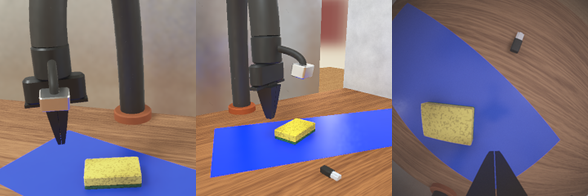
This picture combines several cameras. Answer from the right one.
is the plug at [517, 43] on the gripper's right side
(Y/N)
Y.
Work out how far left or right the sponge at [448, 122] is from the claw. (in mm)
left 72
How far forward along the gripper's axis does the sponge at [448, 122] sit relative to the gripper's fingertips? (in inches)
2
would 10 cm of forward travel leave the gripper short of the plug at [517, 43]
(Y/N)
N.
